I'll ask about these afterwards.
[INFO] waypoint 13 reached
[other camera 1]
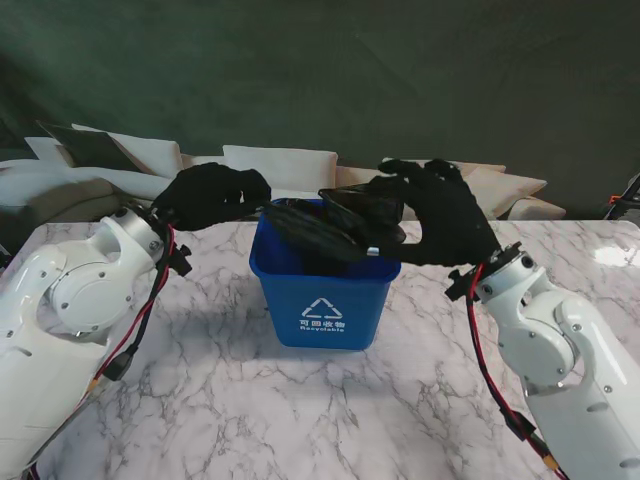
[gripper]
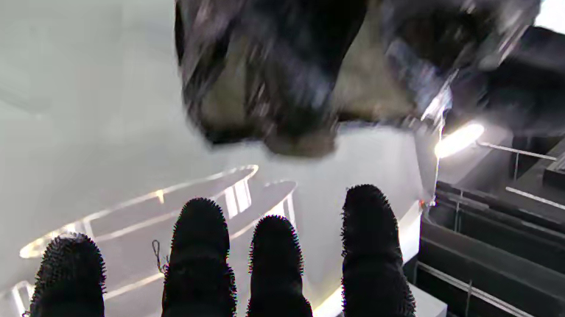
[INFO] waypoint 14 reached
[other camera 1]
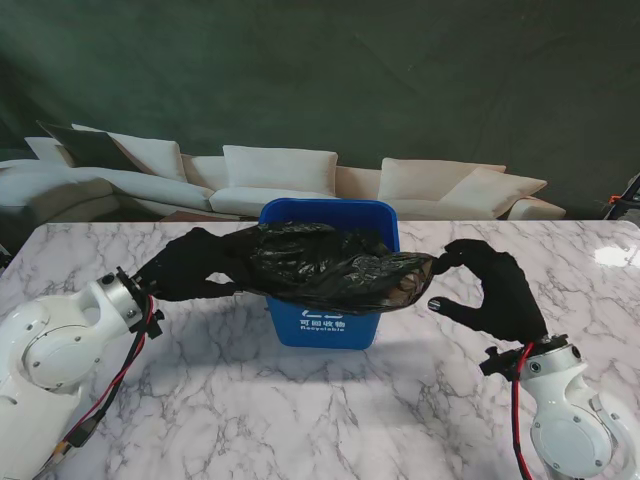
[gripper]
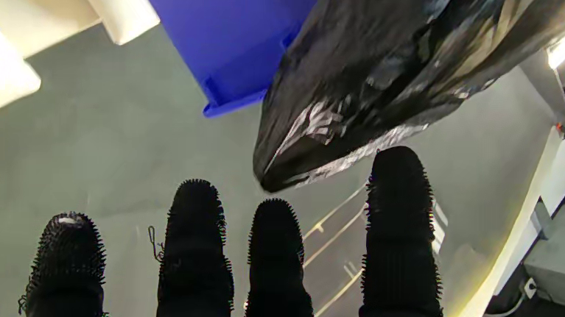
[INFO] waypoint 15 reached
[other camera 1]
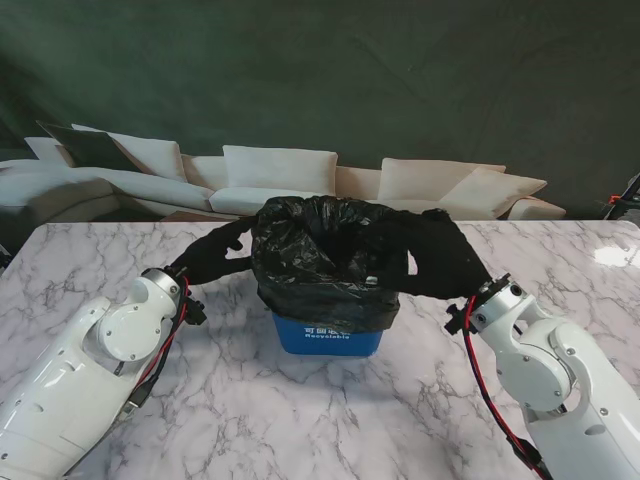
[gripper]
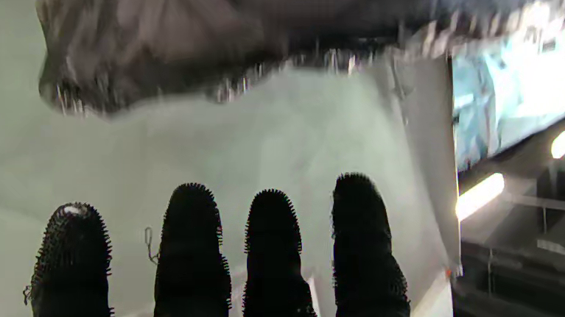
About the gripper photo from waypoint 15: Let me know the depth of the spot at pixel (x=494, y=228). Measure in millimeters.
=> Looks like 4767 mm.
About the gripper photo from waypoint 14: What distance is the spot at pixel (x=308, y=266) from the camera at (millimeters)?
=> Depth: 716 mm.
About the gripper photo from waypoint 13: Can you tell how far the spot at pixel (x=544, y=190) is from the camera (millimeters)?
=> It's about 3825 mm away.
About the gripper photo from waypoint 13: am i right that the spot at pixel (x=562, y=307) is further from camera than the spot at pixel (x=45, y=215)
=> yes
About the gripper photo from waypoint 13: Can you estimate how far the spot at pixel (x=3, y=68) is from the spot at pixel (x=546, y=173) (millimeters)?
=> Just about 4650 mm.
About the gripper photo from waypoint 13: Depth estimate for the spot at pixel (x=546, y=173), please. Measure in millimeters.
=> Around 4033 mm.
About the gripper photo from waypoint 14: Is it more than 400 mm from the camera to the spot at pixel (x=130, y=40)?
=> yes
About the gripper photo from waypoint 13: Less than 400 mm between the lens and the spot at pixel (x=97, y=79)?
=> no
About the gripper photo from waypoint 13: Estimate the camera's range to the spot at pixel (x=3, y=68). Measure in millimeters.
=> The spot at pixel (x=3, y=68) sits about 446 mm away.
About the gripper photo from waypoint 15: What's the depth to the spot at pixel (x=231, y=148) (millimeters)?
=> 686 mm, roughly.
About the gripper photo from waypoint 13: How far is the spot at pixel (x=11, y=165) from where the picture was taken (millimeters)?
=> The camera is 471 mm from the spot at pixel (x=11, y=165).
